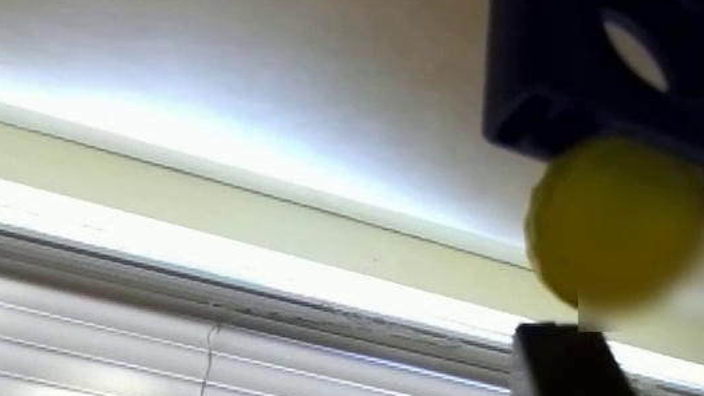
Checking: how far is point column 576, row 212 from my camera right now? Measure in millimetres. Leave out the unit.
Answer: 154
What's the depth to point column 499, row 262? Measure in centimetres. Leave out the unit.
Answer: 76.0
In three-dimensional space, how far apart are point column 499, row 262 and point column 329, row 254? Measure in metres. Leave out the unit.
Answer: 0.138
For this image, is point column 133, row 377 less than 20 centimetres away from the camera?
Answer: No
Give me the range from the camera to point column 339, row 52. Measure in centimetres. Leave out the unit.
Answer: 53.3
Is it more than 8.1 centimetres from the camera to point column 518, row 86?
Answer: Yes
